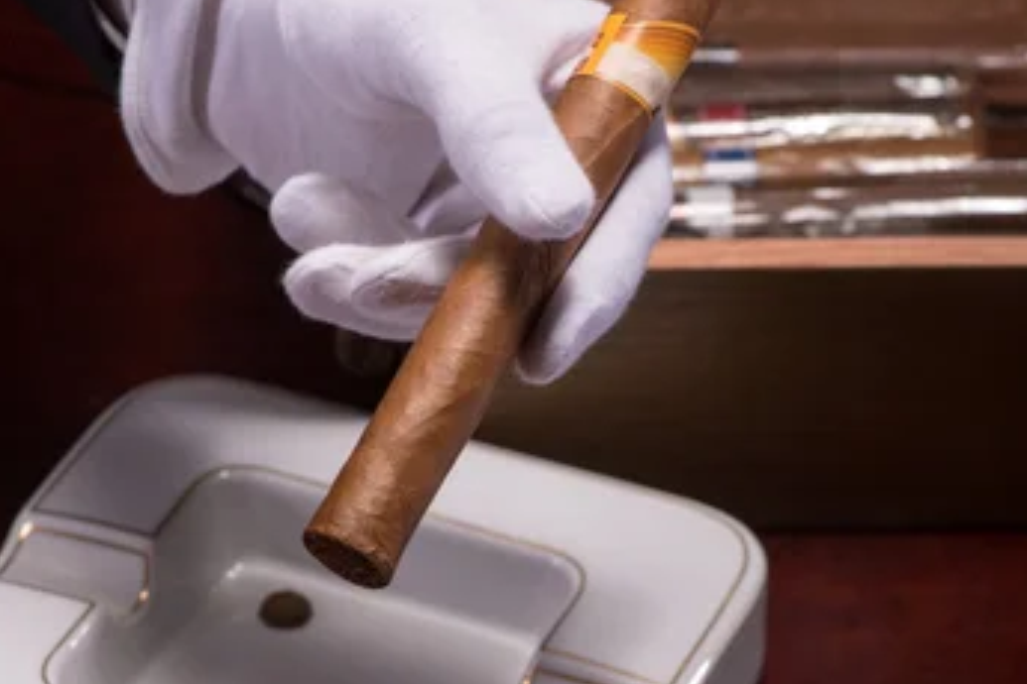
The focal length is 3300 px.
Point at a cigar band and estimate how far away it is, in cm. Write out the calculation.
Position in the image: (641, 57)
Edges: (584, 60), (698, 46)
Apparent size = √((698 - 584)² + (60 - 46)²) = 115 px
Physical size ≈ 2.2 cm
Depth = focal length · physical size / apparent size = 3300 · 2.2 / 115 = 63.1 cm
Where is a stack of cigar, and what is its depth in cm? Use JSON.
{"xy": [873, 144], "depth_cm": 82.9}
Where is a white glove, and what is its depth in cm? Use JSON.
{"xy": [373, 99], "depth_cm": 67.6}
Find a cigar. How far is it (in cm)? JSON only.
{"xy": [531, 266], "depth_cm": 62.0}
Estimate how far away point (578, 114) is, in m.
0.627
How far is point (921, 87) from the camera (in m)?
0.839
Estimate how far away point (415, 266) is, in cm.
65.1
